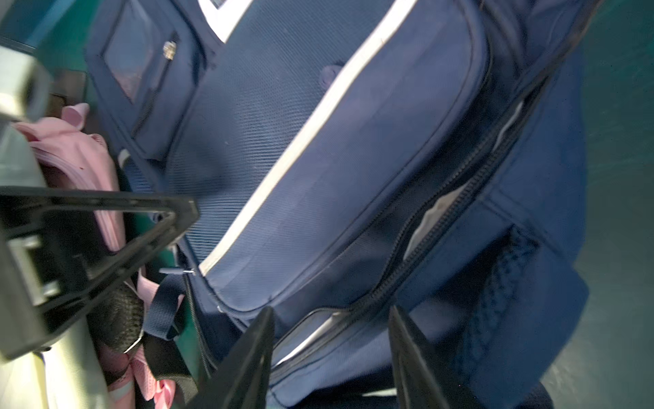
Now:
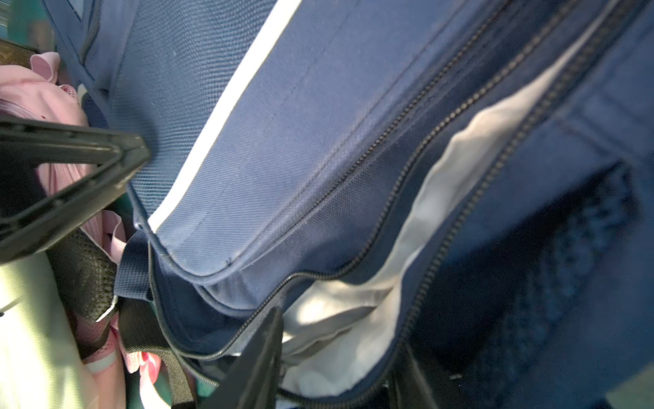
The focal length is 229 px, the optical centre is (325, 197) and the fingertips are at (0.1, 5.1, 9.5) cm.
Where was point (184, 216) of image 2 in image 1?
[230, 263]
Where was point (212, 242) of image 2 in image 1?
[254, 284]
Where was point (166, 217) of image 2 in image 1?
[214, 263]
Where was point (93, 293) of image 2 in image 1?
[123, 327]
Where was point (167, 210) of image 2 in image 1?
[216, 258]
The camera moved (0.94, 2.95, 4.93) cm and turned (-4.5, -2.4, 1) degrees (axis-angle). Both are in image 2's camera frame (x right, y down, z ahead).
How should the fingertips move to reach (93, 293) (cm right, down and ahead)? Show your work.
In image 1: (123, 327)
Lens distortion: small
Without the rotation = (123, 327) rotated by (4.5, 2.4, -1) degrees = (149, 303)
Disparity in x = 149 − 93 = 56 px
Pixels from centre = 149 − 325 = -176 px
Depth = (focal length × move right − pixels from centre × move ahead) / disparity = (229 × 0.94 − (-176) × 4.93) / 56 = (215.26 − (-867.68)) / 56 = 1082.94 / 56 = 19.3 cm
Right of the camera ≈ -19.6 cm
Down from the camera ≈ 7.6 cm
Offset = (right, down, depth) − fingertips = (-19.6, 7.6, 19.3) − (0.1, 5.1, 9.5) = (-19.7, 2.5, 9.8) cm
Between the fingers? no
